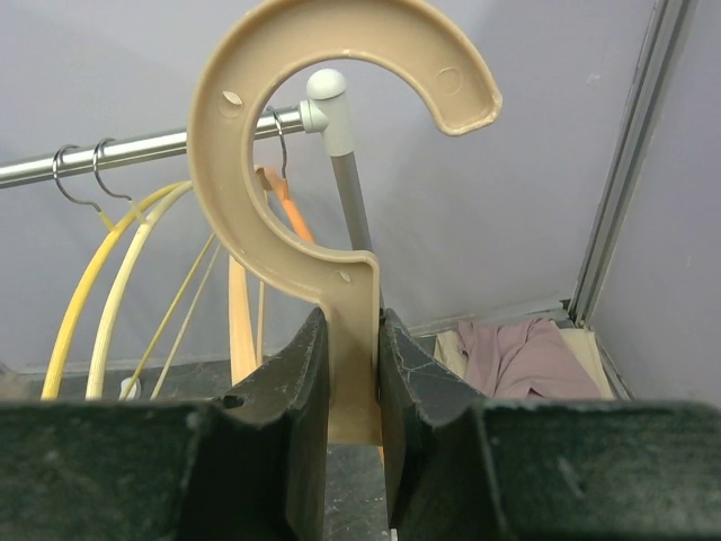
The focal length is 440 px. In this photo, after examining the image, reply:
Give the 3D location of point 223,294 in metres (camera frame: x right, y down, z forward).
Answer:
(-0.239, 0.040, 0.769)

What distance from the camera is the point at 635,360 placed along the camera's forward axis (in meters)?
0.721

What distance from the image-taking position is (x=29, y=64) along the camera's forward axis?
0.517 metres

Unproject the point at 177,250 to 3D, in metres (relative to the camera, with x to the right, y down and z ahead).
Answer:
(-0.294, -0.034, 0.705)

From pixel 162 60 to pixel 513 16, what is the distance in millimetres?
419

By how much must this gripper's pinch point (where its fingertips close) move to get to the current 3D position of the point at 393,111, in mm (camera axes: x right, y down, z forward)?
(46, -229, 429)

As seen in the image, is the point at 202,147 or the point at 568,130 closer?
the point at 202,147

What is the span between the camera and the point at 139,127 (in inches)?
22.44

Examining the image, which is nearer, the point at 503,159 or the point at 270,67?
the point at 270,67

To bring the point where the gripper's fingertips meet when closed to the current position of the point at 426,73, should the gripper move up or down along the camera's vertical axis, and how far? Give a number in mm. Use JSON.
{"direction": "up", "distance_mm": 63}

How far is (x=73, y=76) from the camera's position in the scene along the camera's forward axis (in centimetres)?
52.6

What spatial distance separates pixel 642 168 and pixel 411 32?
671 millimetres

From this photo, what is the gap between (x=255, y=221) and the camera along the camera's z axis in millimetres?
117

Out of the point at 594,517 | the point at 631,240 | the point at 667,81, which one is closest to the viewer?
the point at 594,517

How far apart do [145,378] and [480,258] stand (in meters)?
0.679

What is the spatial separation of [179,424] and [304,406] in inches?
1.65

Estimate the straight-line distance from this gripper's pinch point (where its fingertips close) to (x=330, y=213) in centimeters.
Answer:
53.5

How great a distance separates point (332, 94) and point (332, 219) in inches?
14.25

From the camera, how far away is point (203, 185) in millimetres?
112

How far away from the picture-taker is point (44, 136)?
1.882 feet

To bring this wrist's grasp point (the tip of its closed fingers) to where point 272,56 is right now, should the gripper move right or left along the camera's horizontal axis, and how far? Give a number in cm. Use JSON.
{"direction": "left", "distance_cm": 1.9}

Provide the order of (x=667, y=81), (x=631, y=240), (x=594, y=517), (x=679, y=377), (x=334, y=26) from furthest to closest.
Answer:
1. (x=631, y=240)
2. (x=679, y=377)
3. (x=667, y=81)
4. (x=334, y=26)
5. (x=594, y=517)

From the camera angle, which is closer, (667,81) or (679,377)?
(667,81)

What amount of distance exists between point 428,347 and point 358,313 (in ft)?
2.375

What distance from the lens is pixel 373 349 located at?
4.15 inches

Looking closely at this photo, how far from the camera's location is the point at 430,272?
2.541 ft

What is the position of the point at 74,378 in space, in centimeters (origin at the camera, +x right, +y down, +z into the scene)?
(-58.0, 21.6, 88.5)
